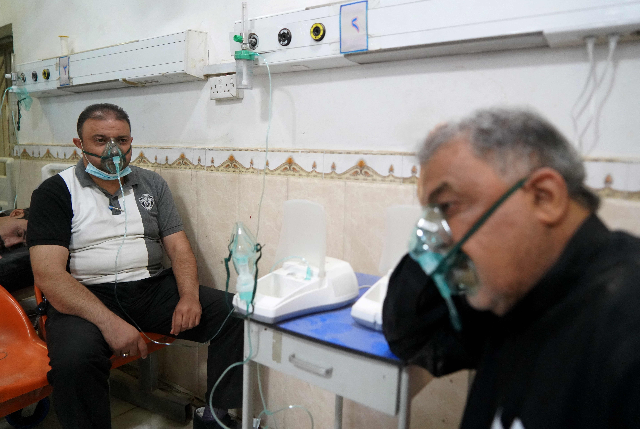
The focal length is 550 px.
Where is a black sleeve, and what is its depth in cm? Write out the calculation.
Location: (431, 324)
Endpoints: (388, 285), (475, 365)
Apparent span = sqrt((475 - 388)^2 + (365 - 285)^2) = 118 px
True span ≈ 19.7 cm
Depth = focal length * true span / apparent span = 550 * 19.7 / 118 = 91.8 cm
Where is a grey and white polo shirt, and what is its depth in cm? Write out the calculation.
Location: (103, 225)
Endpoints: (31, 214), (182, 230)
Apparent span = sqrt((182 - 31)^2 + (230 - 214)^2) = 152 px
True span ≈ 41.7 cm
Depth = focal length * true span / apparent span = 550 * 41.7 / 152 = 150.9 cm
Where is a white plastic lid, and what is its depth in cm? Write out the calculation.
Location: (303, 233)
Endpoints: (298, 200), (319, 276)
Apparent span = sqrt((319 - 298)^2 + (276 - 200)^2) = 79 px
True span ≈ 18.4 cm
Depth = focal length * true span / apparent span = 550 * 18.4 / 79 = 128.1 cm
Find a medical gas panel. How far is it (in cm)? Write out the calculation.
Location: (120, 66)
Endpoints: (16, 84), (206, 53)
Apparent span = sqrt((206 - 16)^2 + (84 - 53)^2) = 193 px
True span ≈ 62.1 cm
Depth = focal length * true span / apparent span = 550 * 62.1 / 193 = 177.0 cm
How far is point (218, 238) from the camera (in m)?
1.660
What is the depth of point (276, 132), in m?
1.502
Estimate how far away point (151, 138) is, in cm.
182.7
